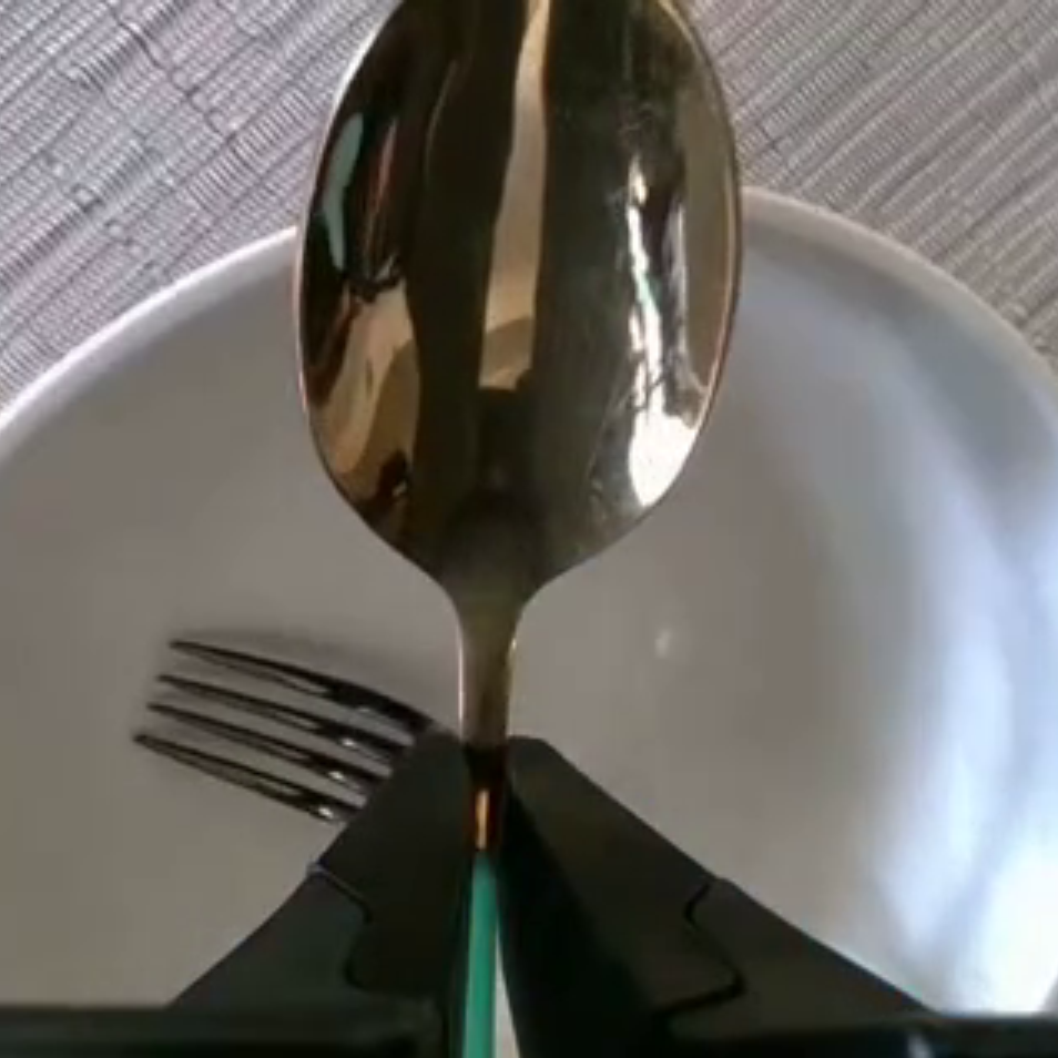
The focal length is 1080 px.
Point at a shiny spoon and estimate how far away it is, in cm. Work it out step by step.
Pixel: (527, 227)
Opposite edges: (314, 424), (703, 424)
Size in the image = 703 - 314 = 389 px
Real size ≈ 3.4 cm
Distance = focal length · real size / size in the image = 1080 · 3.4 / 389 = 9.4 cm
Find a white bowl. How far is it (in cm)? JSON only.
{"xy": [836, 670], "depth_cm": 20.0}
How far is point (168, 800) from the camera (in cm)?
18.1
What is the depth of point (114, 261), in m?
0.160
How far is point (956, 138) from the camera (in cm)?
17.9
